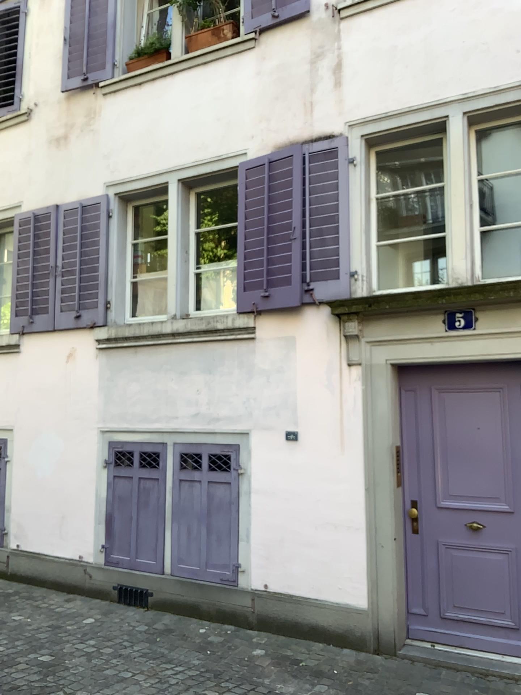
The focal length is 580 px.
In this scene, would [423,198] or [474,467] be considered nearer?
[474,467]

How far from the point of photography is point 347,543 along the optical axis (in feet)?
14.4

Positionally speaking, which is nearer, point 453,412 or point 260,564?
point 453,412

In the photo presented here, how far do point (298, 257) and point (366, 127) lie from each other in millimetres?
1174

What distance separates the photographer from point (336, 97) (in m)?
4.83

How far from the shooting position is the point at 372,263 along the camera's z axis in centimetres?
465

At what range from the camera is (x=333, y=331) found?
4.64 metres

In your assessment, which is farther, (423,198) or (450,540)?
(423,198)

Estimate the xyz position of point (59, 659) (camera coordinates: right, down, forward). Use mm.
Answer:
(-1362, 2119, 3934)

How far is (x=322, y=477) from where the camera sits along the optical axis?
15.0 feet

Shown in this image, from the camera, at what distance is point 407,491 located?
14.5 ft

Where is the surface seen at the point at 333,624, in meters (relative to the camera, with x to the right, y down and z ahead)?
(0.54, 2.09, 4.38)

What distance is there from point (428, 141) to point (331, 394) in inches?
83.4

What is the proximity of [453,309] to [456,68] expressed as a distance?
183 cm

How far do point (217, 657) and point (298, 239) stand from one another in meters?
3.22

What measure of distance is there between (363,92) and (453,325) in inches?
80.5

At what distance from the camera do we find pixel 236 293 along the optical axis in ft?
16.4

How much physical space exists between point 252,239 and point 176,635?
128 inches

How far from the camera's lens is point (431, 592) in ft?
14.2

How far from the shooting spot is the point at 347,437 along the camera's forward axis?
4.47 m

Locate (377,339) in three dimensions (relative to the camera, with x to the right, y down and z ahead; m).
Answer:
(0.89, -0.05, 4.47)
